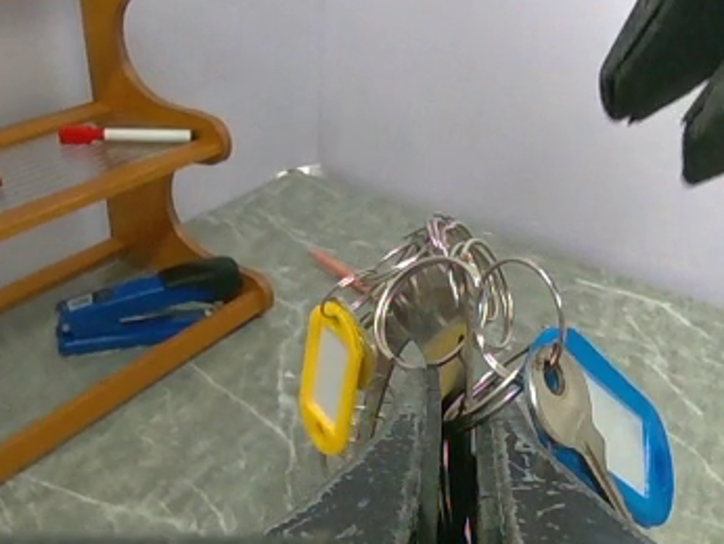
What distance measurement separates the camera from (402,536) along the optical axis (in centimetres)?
7.7

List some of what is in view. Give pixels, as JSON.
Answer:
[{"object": "yellow tag", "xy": [331, 377]}, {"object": "keyring", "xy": [457, 277]}, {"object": "blue tag", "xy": [620, 423]}]

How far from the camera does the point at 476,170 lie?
3.169ft

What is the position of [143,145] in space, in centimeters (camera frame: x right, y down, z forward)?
(-17.4, -10.2, 69.2)

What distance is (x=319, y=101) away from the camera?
1.06m

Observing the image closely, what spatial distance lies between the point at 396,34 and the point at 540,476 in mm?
913

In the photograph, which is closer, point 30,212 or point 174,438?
point 30,212

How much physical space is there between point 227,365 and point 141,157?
0.18 m

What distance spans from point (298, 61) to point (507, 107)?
0.26 meters

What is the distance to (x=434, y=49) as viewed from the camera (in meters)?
0.94

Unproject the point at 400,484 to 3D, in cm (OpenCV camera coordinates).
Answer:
(0.5, 2.4, 9.4)

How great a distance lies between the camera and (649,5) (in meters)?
0.14

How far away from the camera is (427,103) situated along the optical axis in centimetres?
97.0

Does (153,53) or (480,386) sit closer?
(480,386)

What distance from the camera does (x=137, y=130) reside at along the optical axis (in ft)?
2.28

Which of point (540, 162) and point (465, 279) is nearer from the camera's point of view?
point (465, 279)

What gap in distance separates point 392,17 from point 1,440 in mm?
607

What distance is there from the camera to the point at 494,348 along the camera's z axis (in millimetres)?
141
